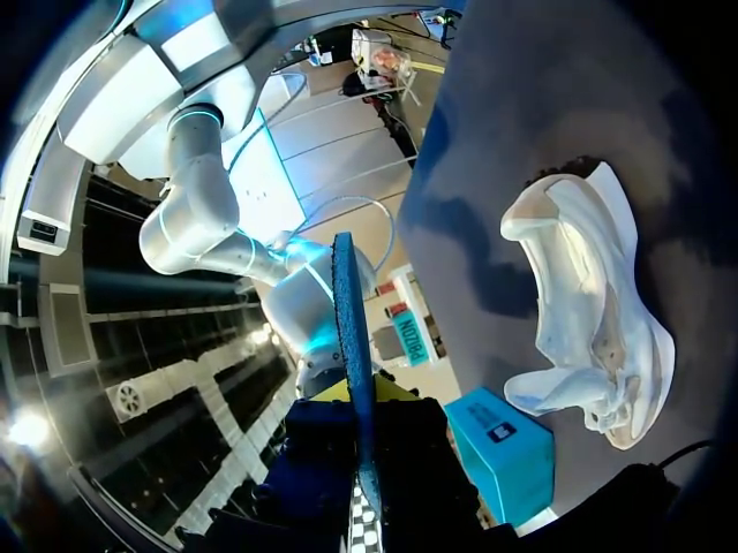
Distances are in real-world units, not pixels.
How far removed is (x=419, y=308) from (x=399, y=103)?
6.264ft

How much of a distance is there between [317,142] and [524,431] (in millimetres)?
2627

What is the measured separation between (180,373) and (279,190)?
4.396m

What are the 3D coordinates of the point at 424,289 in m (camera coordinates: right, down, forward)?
(0.224, 0.029, 0.933)

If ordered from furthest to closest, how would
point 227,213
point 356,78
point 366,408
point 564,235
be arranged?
point 356,78, point 227,213, point 564,235, point 366,408

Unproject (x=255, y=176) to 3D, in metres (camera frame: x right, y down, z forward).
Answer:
(-0.841, -0.794, 1.574)

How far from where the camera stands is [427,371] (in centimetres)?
238.4

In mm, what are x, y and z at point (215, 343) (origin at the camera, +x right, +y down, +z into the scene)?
(-3669, 1485, 4928)

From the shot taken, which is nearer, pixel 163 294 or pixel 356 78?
pixel 356 78

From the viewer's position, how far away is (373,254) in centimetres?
216.2

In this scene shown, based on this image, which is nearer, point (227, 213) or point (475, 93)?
point (475, 93)

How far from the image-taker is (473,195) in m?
0.364

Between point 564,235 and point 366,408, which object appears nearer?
point 366,408

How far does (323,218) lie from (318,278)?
1869 mm

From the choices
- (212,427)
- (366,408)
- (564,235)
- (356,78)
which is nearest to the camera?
(366,408)

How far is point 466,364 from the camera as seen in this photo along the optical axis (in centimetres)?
74.7

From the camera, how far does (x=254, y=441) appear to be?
4.442 meters

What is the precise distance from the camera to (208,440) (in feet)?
10.837

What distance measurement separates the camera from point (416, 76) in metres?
1.352

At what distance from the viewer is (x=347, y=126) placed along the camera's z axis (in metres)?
2.172

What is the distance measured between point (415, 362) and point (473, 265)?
142.0 centimetres

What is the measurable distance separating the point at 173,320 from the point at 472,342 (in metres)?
5.621

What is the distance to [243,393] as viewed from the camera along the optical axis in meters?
5.037
